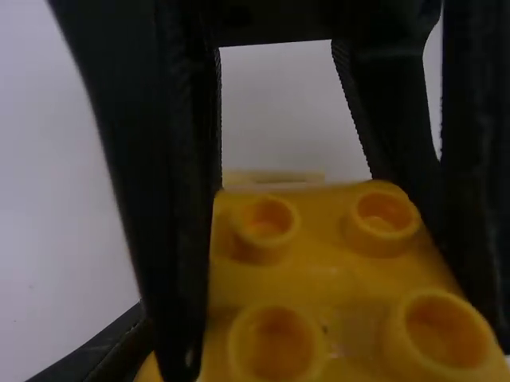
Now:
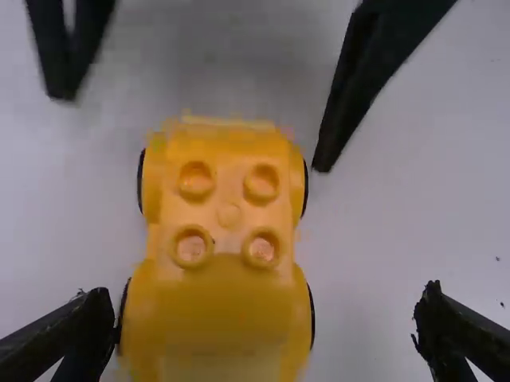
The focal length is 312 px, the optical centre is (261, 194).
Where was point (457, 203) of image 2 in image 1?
out of view
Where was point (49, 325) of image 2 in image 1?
on the gripper
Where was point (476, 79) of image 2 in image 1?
out of view
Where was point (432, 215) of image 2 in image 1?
out of view
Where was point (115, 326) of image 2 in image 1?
on the gripper
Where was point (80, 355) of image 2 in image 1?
on the gripper
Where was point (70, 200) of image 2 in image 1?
[61, 301]
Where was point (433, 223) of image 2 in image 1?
out of view
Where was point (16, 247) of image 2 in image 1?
out of view
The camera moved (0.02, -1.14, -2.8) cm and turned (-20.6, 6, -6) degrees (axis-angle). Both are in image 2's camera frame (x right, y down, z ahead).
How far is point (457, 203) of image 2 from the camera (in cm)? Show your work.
Same point in image 1: out of view, so can't triangulate
Depth ≈ 15.7 cm
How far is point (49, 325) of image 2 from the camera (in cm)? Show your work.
Same point in image 1: it moves with the camera, so can't triangulate
Depth ≈ 6.9 cm
